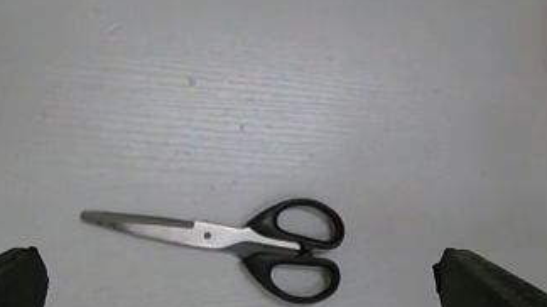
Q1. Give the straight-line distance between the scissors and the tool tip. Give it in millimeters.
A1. 248

